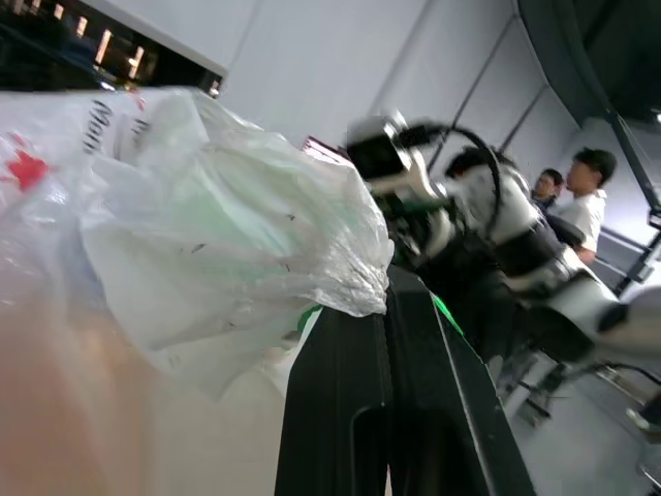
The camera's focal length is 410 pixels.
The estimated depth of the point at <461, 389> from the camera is 61 mm.
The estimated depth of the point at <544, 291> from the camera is 353 mm.
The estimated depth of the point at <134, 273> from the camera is 109 mm.
